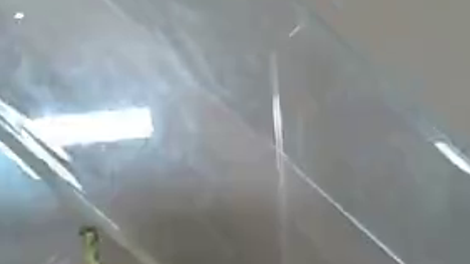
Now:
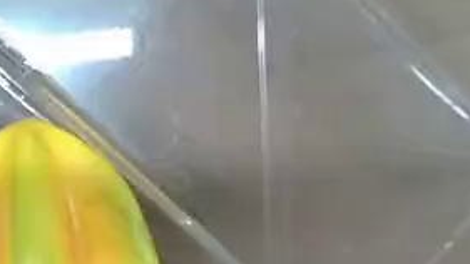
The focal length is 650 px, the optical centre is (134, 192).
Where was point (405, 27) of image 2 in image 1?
out of view
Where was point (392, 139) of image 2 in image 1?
out of view
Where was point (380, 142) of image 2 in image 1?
out of view
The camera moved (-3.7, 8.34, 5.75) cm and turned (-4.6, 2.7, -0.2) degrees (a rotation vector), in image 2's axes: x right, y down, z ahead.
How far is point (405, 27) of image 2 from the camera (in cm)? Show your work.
In image 1: out of view, so can't triangulate
Depth by eye ≈ 26.7 cm
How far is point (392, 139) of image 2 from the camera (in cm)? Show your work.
In image 1: out of view, so can't triangulate
Depth by eye ≈ 27.2 cm
